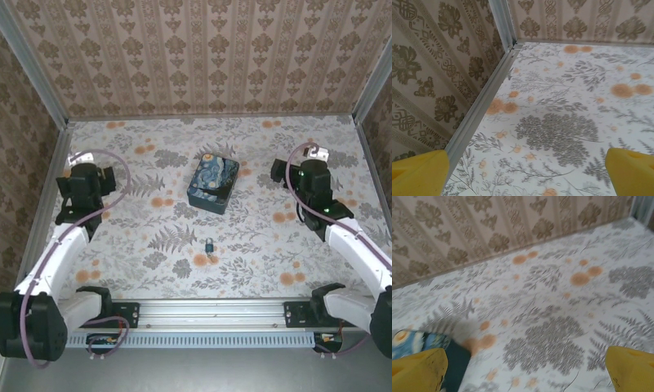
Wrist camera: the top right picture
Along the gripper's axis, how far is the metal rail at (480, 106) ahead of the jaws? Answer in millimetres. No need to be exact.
272 millimeters
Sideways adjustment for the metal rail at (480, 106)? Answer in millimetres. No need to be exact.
111 millimeters to the left
